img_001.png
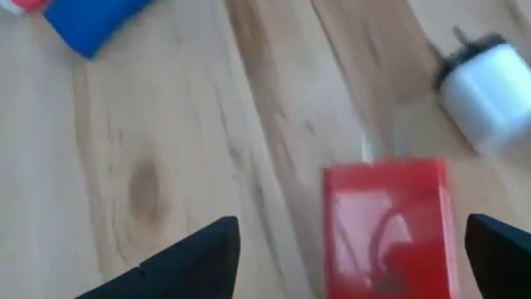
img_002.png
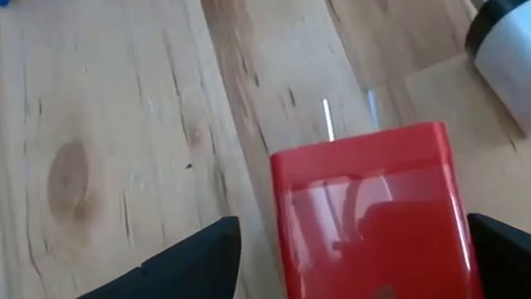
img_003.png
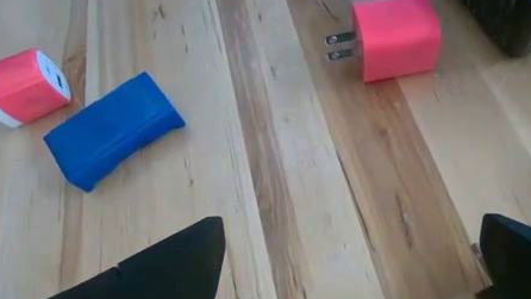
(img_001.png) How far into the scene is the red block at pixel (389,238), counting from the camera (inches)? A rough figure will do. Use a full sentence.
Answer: Along the camera's viewing axis, the red block at pixel (389,238) is 5in out.
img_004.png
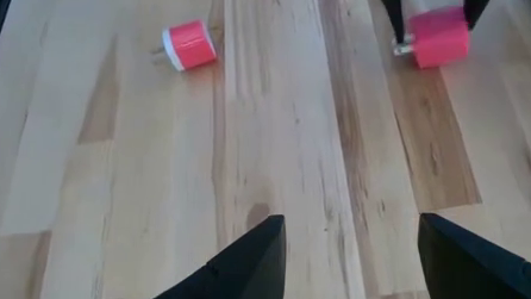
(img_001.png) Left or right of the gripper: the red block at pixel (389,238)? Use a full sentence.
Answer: Relative to my fingers, the red block at pixel (389,238) is on my right.
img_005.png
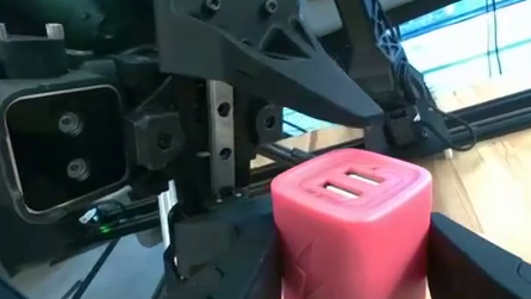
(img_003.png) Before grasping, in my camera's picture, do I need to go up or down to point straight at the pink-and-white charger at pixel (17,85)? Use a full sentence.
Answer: To face the pink-and-white charger at pixel (17,85) head-on, the arm should shift in its camera frame up.
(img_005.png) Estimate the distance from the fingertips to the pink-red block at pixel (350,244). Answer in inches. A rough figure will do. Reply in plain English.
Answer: Straight-line range from the fingertips to the pink-red block at pixel (350,244): 1in.
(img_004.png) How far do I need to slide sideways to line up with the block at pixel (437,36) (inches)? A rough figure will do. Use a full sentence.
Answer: I need to move sideways to line up with the block at pixel (437,36), and the move is 3in right.
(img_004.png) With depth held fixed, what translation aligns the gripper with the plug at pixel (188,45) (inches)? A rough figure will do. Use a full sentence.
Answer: Getting the TCP in line with the plug at pixel (188,45) takes 5in left and 1in up.
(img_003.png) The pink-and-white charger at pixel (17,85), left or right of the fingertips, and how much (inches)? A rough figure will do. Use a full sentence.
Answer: The off-center distance of the pink-and-white charger at pixel (17,85) from the gripper centerline is 7in left.
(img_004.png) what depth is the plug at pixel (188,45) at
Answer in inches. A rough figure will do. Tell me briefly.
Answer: The plug at pixel (188,45) sits 12in from the camera.
